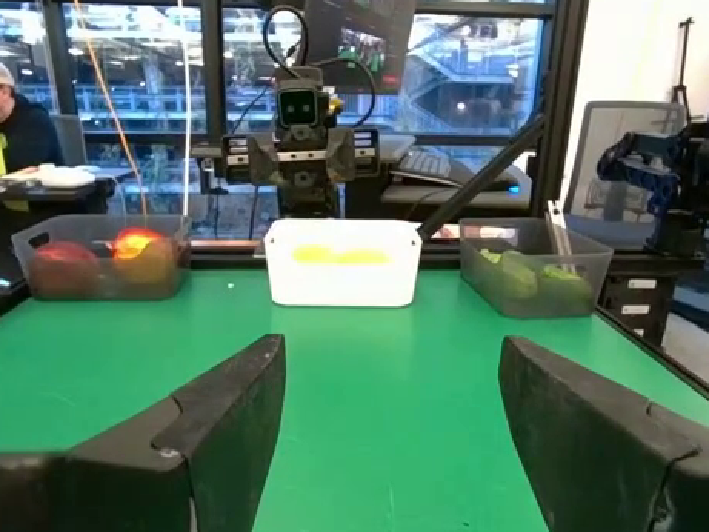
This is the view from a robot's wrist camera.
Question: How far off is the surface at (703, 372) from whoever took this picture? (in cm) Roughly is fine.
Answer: 205 centimetres.

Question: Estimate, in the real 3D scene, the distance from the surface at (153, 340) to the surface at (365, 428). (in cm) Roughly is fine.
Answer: 26 centimetres.

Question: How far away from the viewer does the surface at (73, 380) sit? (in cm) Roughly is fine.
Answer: 44 centimetres.

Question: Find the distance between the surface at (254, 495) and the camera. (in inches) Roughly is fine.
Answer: 3 inches.

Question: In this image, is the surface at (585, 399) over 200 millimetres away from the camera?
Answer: No.

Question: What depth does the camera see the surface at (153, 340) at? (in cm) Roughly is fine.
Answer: 52 centimetres.

